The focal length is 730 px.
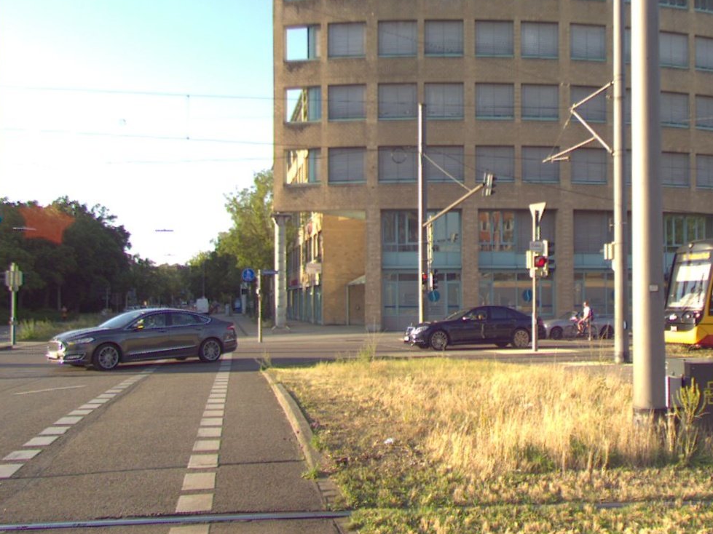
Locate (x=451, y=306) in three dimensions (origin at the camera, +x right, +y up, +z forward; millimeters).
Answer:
(5503, -2196, 41220)

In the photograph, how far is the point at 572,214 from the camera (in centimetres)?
4067

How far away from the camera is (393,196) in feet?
135

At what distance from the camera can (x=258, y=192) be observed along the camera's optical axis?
61090 mm

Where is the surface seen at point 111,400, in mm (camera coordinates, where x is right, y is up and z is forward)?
(-3746, -2004, 11476)

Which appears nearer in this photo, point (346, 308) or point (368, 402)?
point (368, 402)

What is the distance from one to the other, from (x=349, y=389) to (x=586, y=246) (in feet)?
107

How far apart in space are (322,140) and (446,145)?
701cm

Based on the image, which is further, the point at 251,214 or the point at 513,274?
the point at 251,214

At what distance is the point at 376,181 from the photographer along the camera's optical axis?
41257 mm

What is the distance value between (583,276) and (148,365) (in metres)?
31.3

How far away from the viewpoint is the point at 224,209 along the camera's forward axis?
53151 millimetres

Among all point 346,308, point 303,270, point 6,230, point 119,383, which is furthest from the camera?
point 6,230

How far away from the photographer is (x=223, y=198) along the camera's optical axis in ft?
173

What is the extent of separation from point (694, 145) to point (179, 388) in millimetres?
38267

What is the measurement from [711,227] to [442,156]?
59.4 ft

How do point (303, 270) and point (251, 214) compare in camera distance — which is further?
point (303, 270)

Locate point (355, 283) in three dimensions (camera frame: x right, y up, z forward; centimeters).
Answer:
(-2, -115, 5235)

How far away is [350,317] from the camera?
52421 millimetres

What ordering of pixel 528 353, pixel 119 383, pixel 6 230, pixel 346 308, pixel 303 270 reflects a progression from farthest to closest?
pixel 6 230
pixel 303 270
pixel 346 308
pixel 528 353
pixel 119 383

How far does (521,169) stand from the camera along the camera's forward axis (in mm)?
40830

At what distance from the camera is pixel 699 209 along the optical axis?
42.0 metres

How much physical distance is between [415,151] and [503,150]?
502 cm
